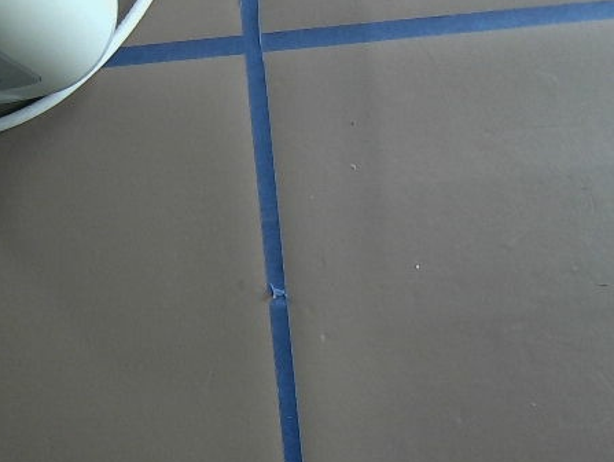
Q1. Give the 3D distance separating the spot at pixel column 269, row 363 and the spot at pixel column 289, row 195.
A1. The distance of the spot at pixel column 269, row 363 from the spot at pixel column 289, row 195 is about 92 millimeters.

Q2. What depth does the camera see the spot at pixel column 469, row 68 at?
A2. The range from the camera to the spot at pixel column 469, row 68 is 349 millimeters.

Q3. In this picture, how far from the camera is the spot at pixel column 41, row 277?
A3. Relative to the camera, the spot at pixel column 41, row 277 sits at a depth of 339 millimeters.

Q4. Compute the depth of the spot at pixel column 588, row 453 in camera coordinates.
A4. The spot at pixel column 588, row 453 is at a depth of 353 millimeters.

